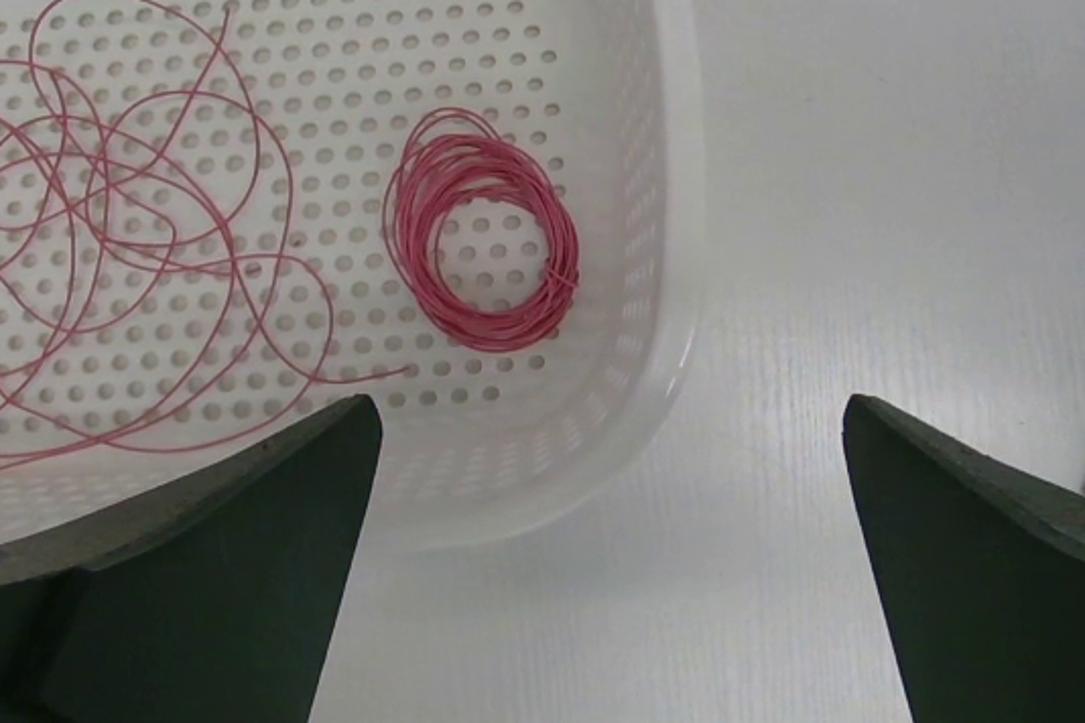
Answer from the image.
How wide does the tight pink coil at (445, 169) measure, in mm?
Roughly 63 mm.

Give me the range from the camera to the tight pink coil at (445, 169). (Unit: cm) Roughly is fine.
Looks like 30 cm.

